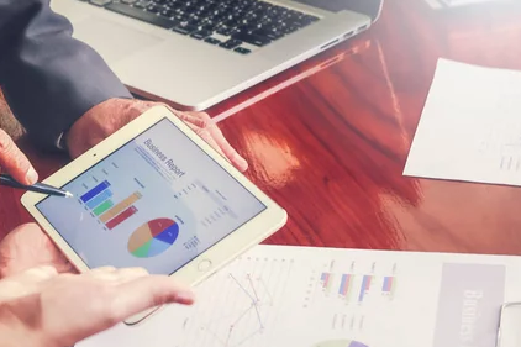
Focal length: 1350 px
The stylus pen @ <32, 187> and the tablet @ <156, 203> sit about 100 millimeters from each other.
The depth of the stylus pen @ <32, 187> is 1041 millimeters.
A string stretched from pixel <146, 342> to pixel <242, 126> would measure 289 millimeters.
The tablet @ <156, 203> is at a depth of 1011 millimeters.
The image puts pixel <242, 126> at a depth of 1173 millimeters.
Of the two, pixel <263, 43> and pixel <189, 199>, the one nearest the camera is pixel <189, 199>.
The range from the camera to pixel <146, 342> is 951 millimeters.
